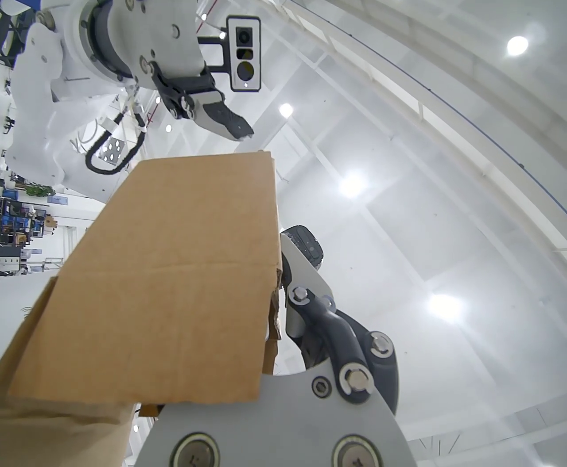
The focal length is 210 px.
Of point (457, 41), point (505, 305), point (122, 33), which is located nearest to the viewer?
point (122, 33)

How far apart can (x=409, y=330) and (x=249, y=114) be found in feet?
31.81

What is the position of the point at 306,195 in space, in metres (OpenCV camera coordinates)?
(1.087, -1.561, 7.613)

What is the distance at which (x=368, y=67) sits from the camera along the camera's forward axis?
5.34 metres

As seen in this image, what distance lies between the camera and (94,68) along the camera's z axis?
0.568 ft

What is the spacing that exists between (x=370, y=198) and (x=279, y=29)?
720.8 cm

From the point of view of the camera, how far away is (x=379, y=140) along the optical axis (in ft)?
20.06

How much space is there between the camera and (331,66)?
269.68 inches

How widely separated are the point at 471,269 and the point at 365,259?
99.31 inches

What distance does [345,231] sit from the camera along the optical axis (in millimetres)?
6730

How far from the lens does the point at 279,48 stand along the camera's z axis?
771.1 cm

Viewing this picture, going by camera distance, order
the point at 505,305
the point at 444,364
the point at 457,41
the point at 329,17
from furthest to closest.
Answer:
the point at 329,17 → the point at 444,364 → the point at 505,305 → the point at 457,41

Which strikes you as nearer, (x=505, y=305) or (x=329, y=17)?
(x=505, y=305)

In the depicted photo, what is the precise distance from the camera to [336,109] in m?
6.94

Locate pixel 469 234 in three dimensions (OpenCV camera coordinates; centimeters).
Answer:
(468.4, -11.5, 492.0)

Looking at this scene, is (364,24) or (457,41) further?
(364,24)

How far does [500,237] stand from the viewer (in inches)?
178.42

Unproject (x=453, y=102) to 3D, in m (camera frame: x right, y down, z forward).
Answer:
(4.009, -3.086, 4.465)

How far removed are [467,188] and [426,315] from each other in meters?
3.38

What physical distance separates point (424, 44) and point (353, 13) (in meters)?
2.39

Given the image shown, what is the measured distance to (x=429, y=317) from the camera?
18.061 feet

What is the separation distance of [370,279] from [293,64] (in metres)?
8.06
